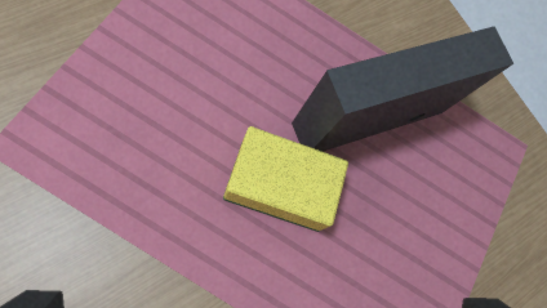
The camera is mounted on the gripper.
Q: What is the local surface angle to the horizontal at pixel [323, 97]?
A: approximately 90 degrees
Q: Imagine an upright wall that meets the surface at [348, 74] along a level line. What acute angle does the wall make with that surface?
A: approximately 90 degrees
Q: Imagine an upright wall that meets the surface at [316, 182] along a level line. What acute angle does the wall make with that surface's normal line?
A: approximately 0 degrees
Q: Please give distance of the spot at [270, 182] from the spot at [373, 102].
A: approximately 11 cm
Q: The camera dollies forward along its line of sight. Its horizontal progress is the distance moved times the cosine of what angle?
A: approximately 70 degrees
